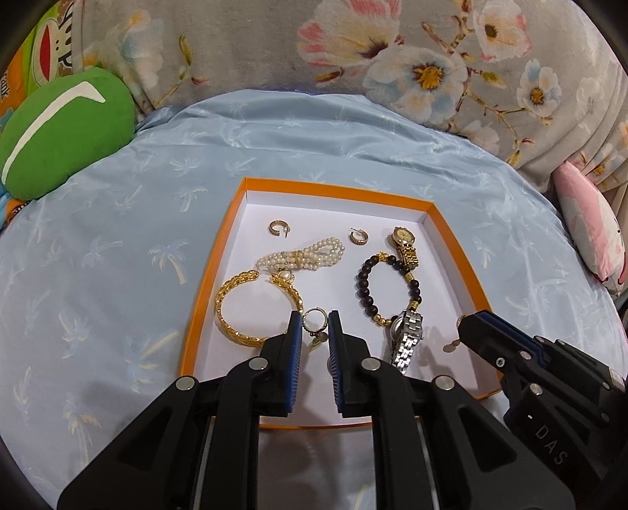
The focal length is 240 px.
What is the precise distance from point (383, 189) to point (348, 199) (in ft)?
0.29

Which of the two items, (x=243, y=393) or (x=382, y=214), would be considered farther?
(x=382, y=214)

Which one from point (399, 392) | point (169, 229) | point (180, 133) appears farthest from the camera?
point (180, 133)

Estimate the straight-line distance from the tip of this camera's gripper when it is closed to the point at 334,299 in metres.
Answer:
0.05

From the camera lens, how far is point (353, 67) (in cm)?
35.2

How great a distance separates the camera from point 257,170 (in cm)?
29.4

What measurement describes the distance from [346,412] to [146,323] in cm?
14.8

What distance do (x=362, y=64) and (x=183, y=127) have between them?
0.35 metres

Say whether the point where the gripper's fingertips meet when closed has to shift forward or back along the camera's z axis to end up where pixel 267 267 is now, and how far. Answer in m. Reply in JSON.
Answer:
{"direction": "forward", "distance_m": 0.052}

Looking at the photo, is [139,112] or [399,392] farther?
[139,112]

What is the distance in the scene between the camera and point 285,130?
356 mm

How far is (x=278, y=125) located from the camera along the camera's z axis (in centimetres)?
36.1

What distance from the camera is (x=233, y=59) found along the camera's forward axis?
326 mm

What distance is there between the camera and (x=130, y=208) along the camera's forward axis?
215 mm

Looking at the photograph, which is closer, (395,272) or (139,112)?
(395,272)

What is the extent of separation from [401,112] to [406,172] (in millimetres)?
192

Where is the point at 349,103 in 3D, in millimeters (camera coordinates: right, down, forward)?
(60, -256, 349)

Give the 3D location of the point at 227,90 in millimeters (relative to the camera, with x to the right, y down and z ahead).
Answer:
(-171, -326, 377)

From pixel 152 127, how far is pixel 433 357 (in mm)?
589

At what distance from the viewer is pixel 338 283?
0.19 meters

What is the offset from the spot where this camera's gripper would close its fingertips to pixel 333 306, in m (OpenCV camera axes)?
(0.014, 0.003, 0.042)

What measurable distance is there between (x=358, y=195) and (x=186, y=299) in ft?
0.61

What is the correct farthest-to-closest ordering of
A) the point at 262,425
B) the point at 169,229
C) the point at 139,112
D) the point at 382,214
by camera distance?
1. the point at 139,112
2. the point at 382,214
3. the point at 169,229
4. the point at 262,425

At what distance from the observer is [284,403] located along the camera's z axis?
0.07 metres

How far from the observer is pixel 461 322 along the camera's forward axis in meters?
0.12

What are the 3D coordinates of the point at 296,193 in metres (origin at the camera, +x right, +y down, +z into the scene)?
(-0.018, -0.062, 0.236)

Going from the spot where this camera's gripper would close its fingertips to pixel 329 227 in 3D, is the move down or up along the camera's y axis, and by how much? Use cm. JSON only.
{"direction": "up", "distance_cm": 6.2}
